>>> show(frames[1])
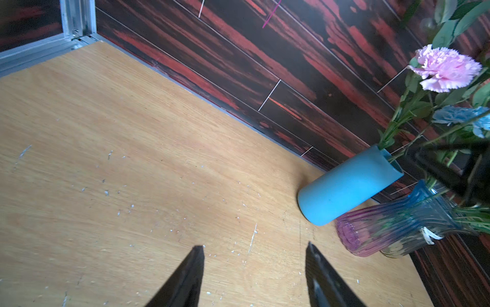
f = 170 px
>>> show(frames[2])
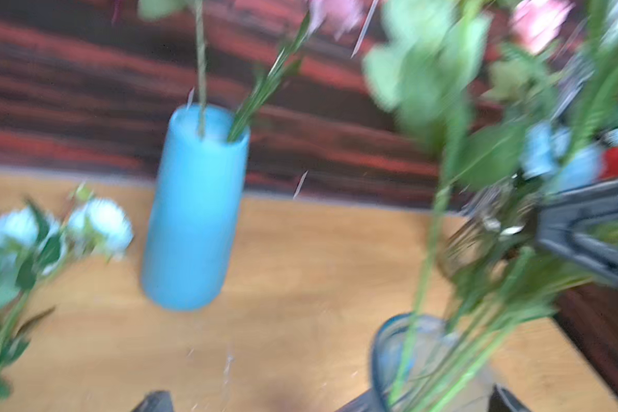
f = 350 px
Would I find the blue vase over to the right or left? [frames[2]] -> left
